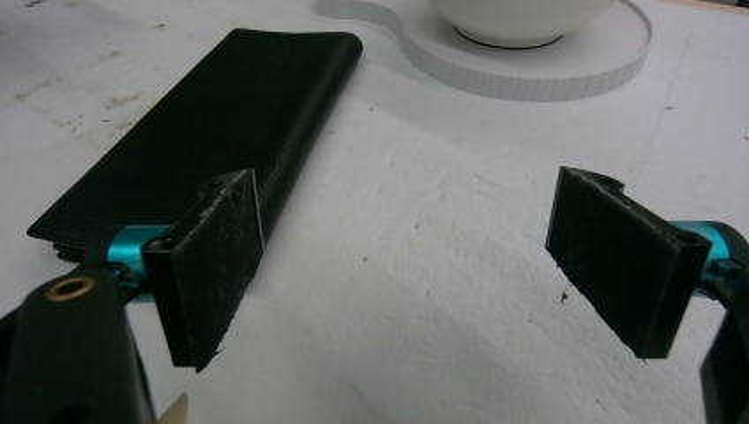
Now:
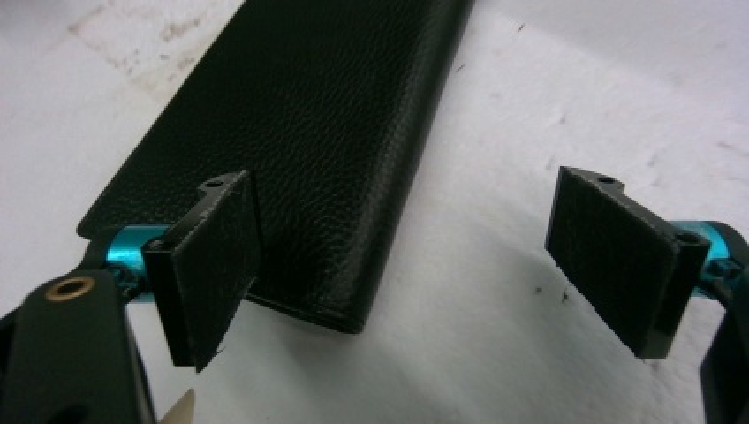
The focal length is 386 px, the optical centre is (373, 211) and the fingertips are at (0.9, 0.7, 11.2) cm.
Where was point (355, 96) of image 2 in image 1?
[252, 144]
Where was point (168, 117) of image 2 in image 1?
[111, 156]
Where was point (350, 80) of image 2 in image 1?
[250, 135]
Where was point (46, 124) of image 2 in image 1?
out of view
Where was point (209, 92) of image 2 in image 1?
[145, 141]
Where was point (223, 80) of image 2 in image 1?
[157, 134]
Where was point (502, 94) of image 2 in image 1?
[355, 148]
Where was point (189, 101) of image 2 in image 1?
[129, 147]
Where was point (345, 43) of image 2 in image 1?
[248, 112]
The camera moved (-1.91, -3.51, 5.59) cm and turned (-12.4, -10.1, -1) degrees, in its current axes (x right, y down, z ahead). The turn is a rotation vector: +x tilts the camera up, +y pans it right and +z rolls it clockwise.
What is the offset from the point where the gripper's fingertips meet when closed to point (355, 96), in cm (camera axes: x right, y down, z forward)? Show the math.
In image 1: (252, 144)
Lens distortion: small
With the camera's turn undone = (252, 144) rotated by (12.4, 10.1, 1) degrees = (320, 56)
Shift in y = 56 - 96 = -40 px
Pixels from centre = 56 - 211 = -155 px
Depth = (focal length · move down - pixels from centre · move ahead) / shift = (386 · (-3.51) - (-155) · 5.59) / (-40) = (-1354.86 - (-866.45)) / (-40) = -488.41 / (-40) = 12.2 cm
Right of the camera = (x - centre x) · depth / focal length = (355 - 373) · 12.2 / 386 = -0.6 cm
Down from the camera = (y - centre y) · depth / focal length = (96 - 211) · 12.2 / 386 = -3.6 cm
From the fingertips = (right, down, depth) - fingertips = (-0.6, -3.6, 12.2) - (0.9, 0.7, 11.2) = (-1.5, -4.3, 1.0) cm
If I closed now, would that point be between the fingertips? no
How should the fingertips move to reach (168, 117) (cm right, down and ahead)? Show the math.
In image 1: (111, 156)
Lens distortion: small
With the camera's turn undone = (111, 156) rotated by (12.4, 10.1, 1) degrees = (191, 73)
Shift in y = 73 - 117 = -44 px
Pixels from centre = 73 - 211 = -138 px
Depth = (focal length · move down - pixels from centre · move ahead) / shift = (386 · (-3.51) - (-138) · 5.59) / (-44) = (-1354.86 - (-771.42)) / (-44) = -583.44 / (-44) = 13.3 cm
Right of the camera = (x - centre x) · depth / focal length = (168 - 373) · 13.3 / 386 = -7.1 cm
Down from the camera = (y - centre y) · depth / focal length = (117 - 211) · 13.3 / 386 = -3.2 cm
From the fingertips = (right, down, depth) - fingertips = (-7.1, -3.2, 13.3) - (0.9, 0.7, 11.2) = (-8.0, -3.9, 2.1) cm
If I closed now, would that point be between the fingertips? no
